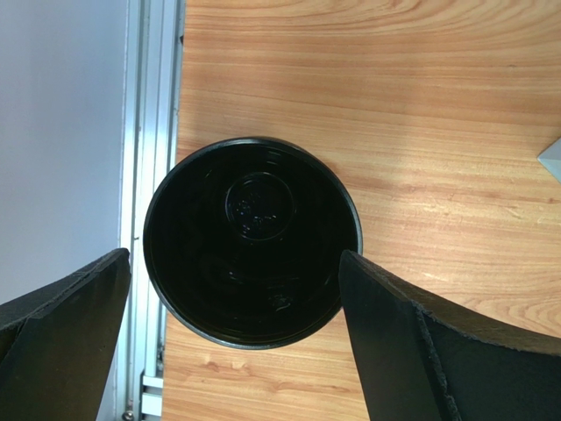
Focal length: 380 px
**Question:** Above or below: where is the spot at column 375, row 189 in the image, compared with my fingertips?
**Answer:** Above

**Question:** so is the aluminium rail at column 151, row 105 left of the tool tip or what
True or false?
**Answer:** True

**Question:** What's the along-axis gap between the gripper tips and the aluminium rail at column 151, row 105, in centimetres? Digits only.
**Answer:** 19.1

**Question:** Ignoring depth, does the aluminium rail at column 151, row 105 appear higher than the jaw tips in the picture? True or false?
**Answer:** True

